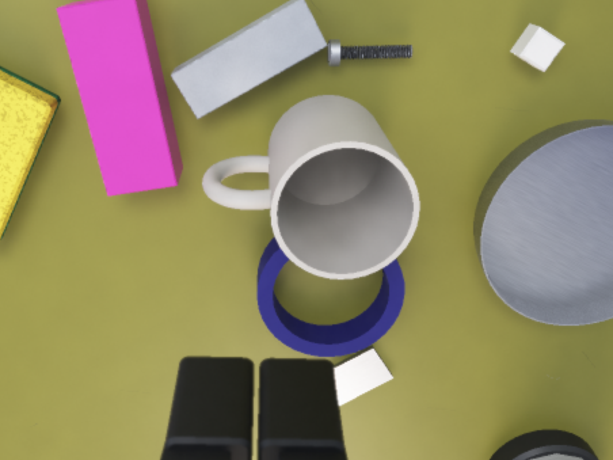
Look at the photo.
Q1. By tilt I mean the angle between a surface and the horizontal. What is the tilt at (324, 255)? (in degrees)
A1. 90°

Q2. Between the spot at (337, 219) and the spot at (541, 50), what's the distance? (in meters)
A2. 0.150 m

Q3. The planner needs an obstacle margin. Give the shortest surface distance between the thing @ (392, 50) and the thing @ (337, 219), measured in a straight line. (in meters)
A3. 0.018 m

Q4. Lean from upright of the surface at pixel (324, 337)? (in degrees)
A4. 1°

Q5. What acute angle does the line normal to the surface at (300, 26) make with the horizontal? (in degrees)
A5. 90°

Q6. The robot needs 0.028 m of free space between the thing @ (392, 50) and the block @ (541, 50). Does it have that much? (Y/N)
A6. Y

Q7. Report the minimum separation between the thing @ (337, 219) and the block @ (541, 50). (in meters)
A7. 0.087 m

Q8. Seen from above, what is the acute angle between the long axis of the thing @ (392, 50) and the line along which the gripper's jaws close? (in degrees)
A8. 3°

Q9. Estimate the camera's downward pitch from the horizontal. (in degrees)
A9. 66°

